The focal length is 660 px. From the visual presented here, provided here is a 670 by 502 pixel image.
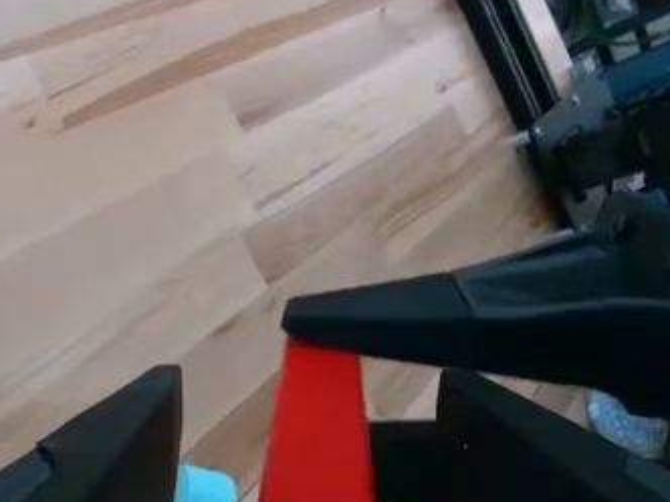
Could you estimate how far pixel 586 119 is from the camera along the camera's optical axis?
696mm

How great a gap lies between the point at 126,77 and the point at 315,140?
0.480ft

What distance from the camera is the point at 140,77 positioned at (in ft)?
1.226

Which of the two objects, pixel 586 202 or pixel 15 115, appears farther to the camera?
pixel 586 202

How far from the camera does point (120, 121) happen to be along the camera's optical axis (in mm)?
358

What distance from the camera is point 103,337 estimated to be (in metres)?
0.320

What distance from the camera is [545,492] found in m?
0.078

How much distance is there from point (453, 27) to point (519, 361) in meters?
0.555

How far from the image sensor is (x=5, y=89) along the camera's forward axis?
1.030ft

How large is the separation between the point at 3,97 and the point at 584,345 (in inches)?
11.57

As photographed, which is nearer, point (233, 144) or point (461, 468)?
point (461, 468)

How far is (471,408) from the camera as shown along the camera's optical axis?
3.75 inches

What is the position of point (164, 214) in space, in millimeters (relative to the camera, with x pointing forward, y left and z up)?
(364, 97, 20)

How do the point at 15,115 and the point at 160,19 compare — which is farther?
the point at 160,19

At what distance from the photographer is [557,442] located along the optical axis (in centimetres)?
8.0

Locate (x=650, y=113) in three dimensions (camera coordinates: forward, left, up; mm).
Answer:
(621, -279, 121)

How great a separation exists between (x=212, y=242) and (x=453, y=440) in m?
0.297
